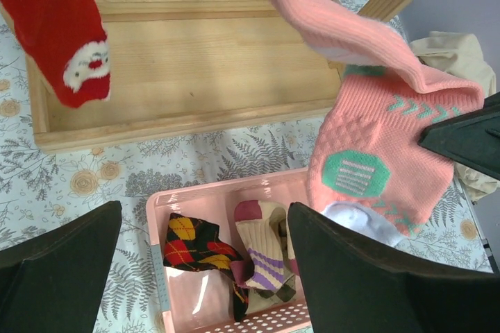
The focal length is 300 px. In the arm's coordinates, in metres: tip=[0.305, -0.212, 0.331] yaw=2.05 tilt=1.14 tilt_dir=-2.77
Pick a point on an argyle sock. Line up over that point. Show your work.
Argyle sock: pixel (196, 252)
Spot straight below the gripper: (159, 233)
Gap right in the picture ≈ 0.054 m
Gap up in the picture ≈ -0.027 m
Picture right, in the arm's axes = (cos(yaw), sin(yaw)) = (cos(2.05), sin(2.05)) = (-0.461, 0.887)
Picture up, in the arm's axes = (-sin(yaw), cos(yaw)) = (-0.887, -0.461)
Move = gap right × picture right + gap up × picture up = 0.054 × (-0.461, 0.887) + (-0.027) × (-0.887, -0.461) = (-0.001, 0.060) m
Goal = tip + move = (0.305, -0.212) + (-0.001, 0.060) = (0.304, -0.152) m
Length of the move = √((-0.001)² + 0.060²) = 0.060 m
Lined up already (within 0.02 m)? 0.060 ≥ 0.02, so no
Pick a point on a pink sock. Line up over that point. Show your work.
Pink sock: pixel (373, 169)
Spot straight below the gripper: (159, 233)
Gap right in the picture ≈ 0.128 m
Gap up in the picture ≈ 0.034 m
Picture right, in the arm's axes = (cos(yaw), sin(yaw)) = (cos(2.05), sin(2.05)) = (-0.461, 0.887)
Picture up, in the arm's axes = (-sin(yaw), cos(yaw)) = (-0.887, -0.461)
Move = gap right × picture right + gap up × picture up = 0.128 × (-0.461, 0.887) + 0.034 × (-0.887, -0.461) = (-0.089, 0.098) m
Goal = tip + move = (0.305, -0.212) + (-0.089, 0.098) = (0.216, -0.114) m
Length of the move = √((-0.089)² + 0.098²) = 0.132 m
Lined up already (within 0.02 m)? 0.132 ≥ 0.02, so no
